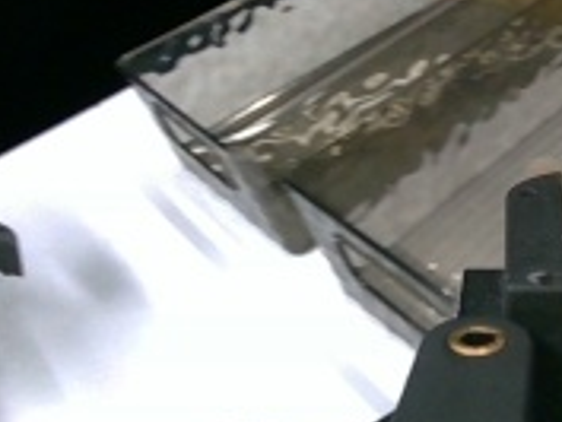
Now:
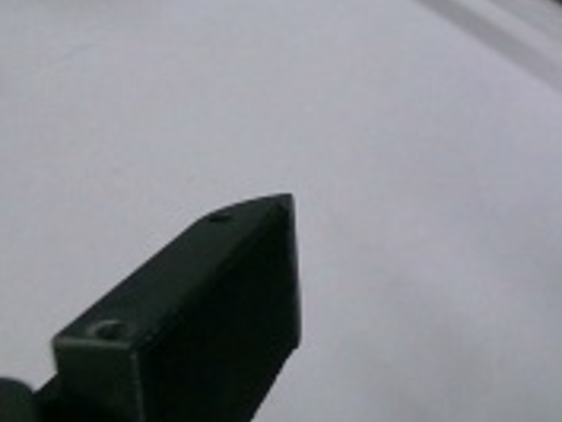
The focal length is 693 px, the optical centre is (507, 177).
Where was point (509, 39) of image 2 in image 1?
out of view
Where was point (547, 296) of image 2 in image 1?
out of view
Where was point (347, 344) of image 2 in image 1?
out of view
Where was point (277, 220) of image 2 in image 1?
on the gripper
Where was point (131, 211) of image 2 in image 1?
out of view
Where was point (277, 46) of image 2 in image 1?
out of view
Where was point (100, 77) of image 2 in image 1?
out of view
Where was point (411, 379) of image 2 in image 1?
out of view
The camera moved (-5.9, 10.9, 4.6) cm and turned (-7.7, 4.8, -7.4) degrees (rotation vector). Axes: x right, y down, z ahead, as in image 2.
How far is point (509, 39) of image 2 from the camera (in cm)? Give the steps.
In image 1: out of view, so can't triangulate
Depth ≈ 22.5 cm
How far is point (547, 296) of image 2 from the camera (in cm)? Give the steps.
In image 1: out of view, so can't triangulate
Depth ≈ 16.0 cm
